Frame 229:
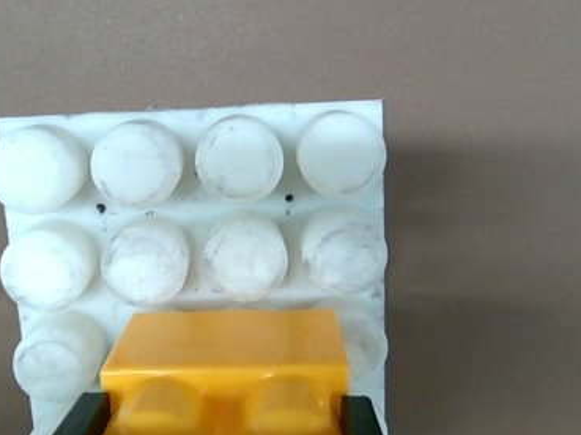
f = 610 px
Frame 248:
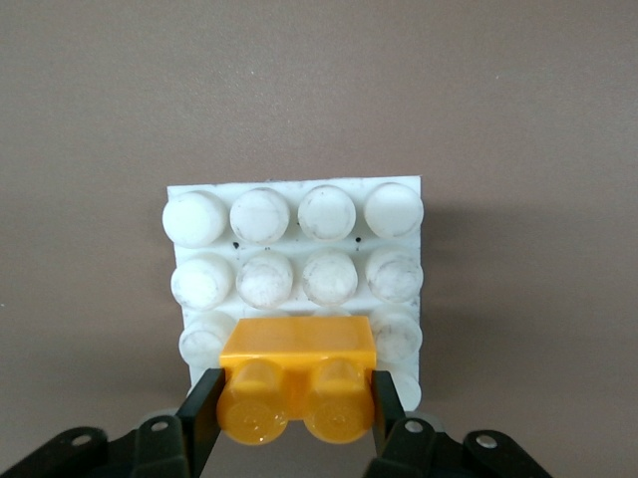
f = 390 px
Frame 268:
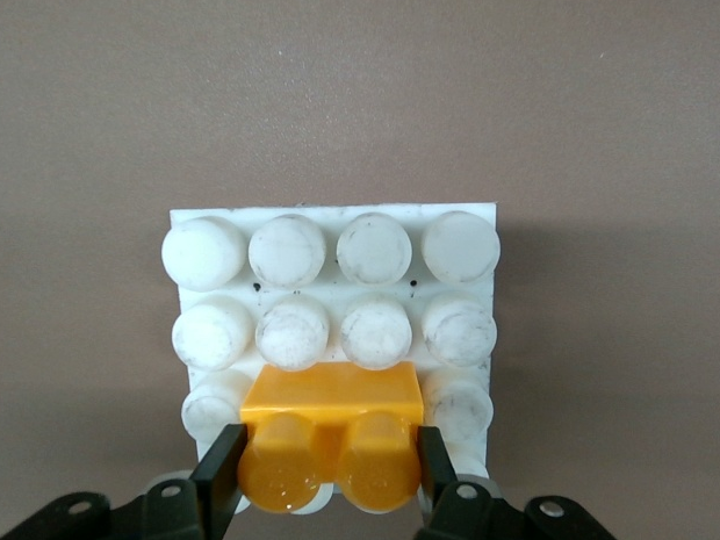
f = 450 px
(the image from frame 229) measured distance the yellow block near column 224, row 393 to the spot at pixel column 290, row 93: 3.9 inches
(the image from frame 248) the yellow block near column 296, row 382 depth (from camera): 5.9 inches
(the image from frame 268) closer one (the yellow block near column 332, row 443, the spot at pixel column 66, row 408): the yellow block near column 332, row 443
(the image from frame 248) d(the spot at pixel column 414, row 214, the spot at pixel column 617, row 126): 4.6 inches
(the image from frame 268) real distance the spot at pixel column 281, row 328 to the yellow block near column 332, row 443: 1.8 inches
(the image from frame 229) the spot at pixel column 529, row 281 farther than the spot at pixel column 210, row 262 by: 1.6 inches
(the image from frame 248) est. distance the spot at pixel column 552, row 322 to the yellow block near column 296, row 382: 6.3 inches
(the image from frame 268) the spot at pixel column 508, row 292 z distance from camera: 7.4 inches
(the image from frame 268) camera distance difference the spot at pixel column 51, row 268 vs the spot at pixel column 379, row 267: 1.0 inches
